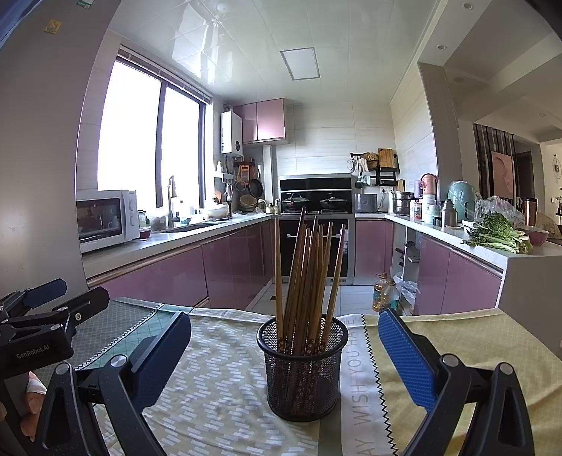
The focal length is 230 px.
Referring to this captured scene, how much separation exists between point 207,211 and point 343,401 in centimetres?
217.4

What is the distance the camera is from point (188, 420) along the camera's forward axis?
6.77 inches

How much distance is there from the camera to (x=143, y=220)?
1.403 meters

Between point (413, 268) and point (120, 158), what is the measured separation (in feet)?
7.587

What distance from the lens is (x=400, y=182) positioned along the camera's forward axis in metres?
2.525

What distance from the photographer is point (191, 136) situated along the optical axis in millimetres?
2259

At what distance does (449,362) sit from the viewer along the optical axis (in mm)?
57

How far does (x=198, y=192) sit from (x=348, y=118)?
209.5 cm

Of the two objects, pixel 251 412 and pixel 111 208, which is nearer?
pixel 251 412

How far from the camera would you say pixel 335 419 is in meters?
0.176

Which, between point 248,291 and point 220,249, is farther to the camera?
point 248,291

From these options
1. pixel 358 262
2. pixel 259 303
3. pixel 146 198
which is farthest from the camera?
pixel 358 262

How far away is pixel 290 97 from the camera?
262.3 centimetres

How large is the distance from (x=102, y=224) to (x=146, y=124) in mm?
1202

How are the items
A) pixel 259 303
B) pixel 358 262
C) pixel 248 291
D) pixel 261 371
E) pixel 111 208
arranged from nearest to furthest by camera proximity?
pixel 261 371 < pixel 111 208 < pixel 248 291 < pixel 259 303 < pixel 358 262

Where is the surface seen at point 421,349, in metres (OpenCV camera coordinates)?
(0.055, 0.046, 0.069)

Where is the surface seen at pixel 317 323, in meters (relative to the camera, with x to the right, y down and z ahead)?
(0.039, 0.100, 0.228)

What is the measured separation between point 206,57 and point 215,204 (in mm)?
1526

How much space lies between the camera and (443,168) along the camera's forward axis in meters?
1.468

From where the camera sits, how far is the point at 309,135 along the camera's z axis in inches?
113.44

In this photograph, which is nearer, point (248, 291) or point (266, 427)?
point (266, 427)

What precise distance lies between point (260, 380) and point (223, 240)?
130.6 cm

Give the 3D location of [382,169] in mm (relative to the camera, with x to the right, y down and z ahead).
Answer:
(1282, -762, 2686)
